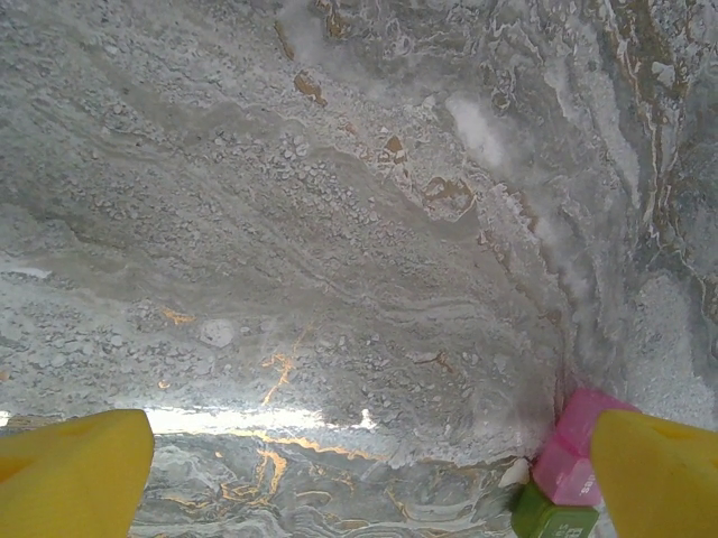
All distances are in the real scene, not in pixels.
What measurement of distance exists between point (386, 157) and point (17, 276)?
0.113 metres

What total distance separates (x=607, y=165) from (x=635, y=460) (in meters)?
0.148

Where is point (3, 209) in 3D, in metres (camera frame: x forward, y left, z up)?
(0.112, 0.093, 0.016)

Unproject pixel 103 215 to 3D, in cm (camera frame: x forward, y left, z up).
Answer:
(12.1, 7.2, 1.5)

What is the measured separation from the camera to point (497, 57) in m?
0.153

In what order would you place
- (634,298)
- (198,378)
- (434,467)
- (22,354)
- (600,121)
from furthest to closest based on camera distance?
(634,298), (434,467), (600,121), (198,378), (22,354)

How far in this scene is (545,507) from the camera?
22.3 cm

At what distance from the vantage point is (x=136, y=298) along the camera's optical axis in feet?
0.431

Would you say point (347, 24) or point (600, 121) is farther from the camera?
point (600, 121)

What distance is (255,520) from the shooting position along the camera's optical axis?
17.4 cm

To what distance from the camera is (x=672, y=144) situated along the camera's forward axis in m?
0.202

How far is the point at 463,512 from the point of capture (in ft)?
0.740

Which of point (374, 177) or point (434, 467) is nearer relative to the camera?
point (374, 177)

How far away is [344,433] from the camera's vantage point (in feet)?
0.585

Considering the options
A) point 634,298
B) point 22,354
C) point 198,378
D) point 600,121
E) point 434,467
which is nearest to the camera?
point 22,354

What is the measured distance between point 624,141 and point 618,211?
31 mm

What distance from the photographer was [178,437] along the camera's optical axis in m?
0.150

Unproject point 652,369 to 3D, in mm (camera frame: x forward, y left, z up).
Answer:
(254, -168, -58)

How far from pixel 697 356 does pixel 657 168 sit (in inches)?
5.47

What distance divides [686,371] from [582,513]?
114 mm

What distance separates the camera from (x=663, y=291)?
0.235 m

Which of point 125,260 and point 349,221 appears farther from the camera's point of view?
point 349,221

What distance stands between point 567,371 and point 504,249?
8.6cm
